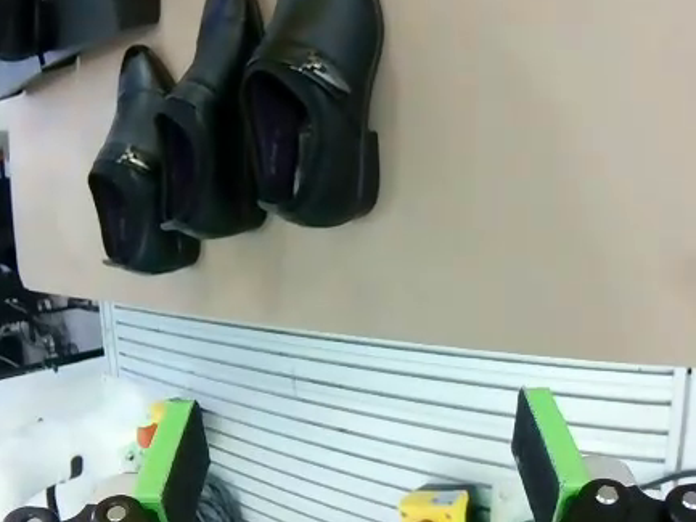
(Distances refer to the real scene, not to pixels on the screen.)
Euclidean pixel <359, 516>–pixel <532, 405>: 681 millimeters.
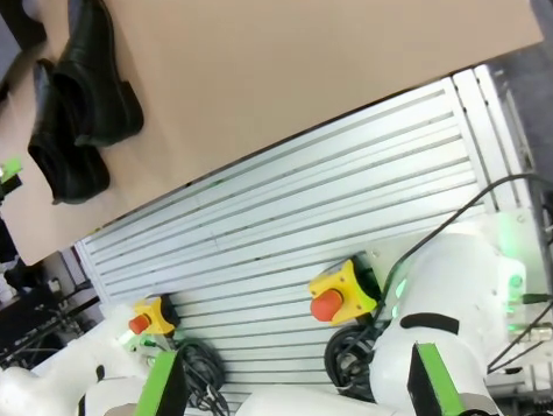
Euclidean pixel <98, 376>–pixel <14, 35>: 744 millimeters.
